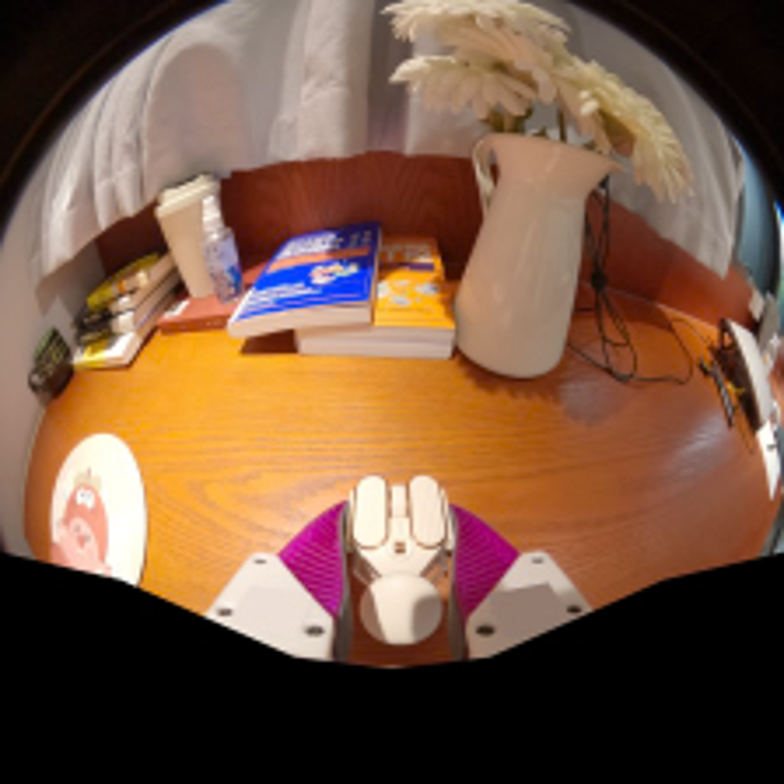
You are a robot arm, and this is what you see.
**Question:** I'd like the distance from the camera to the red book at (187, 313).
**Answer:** 320 millimetres or so.

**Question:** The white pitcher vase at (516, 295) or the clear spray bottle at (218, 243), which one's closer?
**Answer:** The white pitcher vase is the nearer one.

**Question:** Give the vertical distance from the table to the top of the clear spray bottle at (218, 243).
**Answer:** It reaches 146 millimetres.

